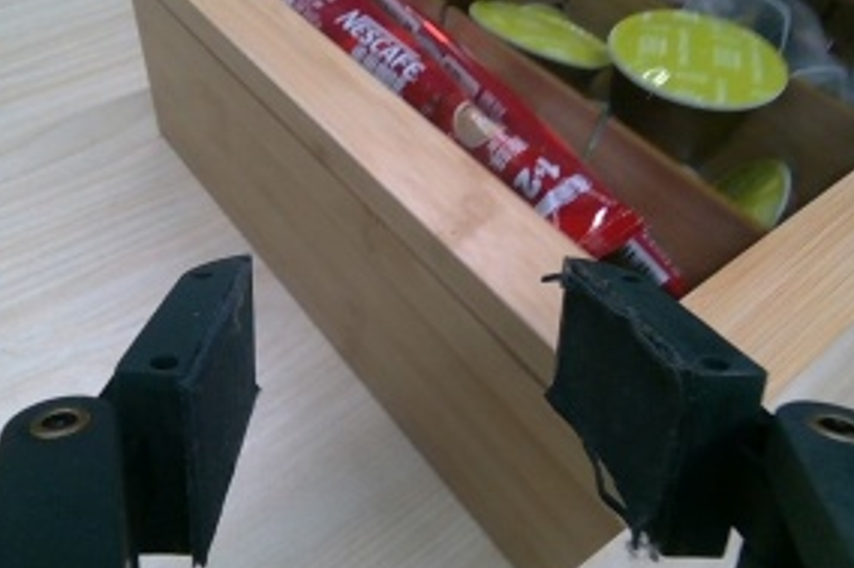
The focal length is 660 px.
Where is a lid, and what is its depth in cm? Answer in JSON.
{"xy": [693, 58], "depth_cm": 19.8}
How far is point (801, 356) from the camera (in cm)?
12.6
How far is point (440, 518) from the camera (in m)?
0.188
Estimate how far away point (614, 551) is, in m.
0.185
